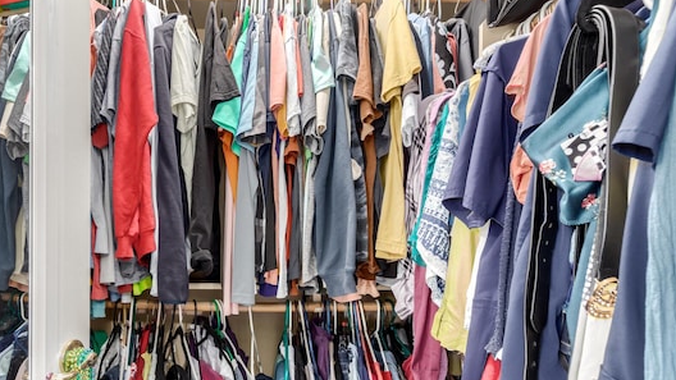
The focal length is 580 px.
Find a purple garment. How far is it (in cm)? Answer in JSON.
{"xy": [476, 211], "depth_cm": 101.8}
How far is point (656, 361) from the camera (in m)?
0.652
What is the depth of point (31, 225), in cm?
81.6
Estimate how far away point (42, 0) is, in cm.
82.6
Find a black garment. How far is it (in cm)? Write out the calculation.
Location: (168, 175)
Edges: (163, 22), (173, 303)
Size in the image = sqrt((173 - 163)**2 + (303 - 22)**2) = 281 px
Actual size ~ 71.0 cm
Depth = focal length * actual size / size in the image = 580 * 71.0 / 281 = 146.5 cm
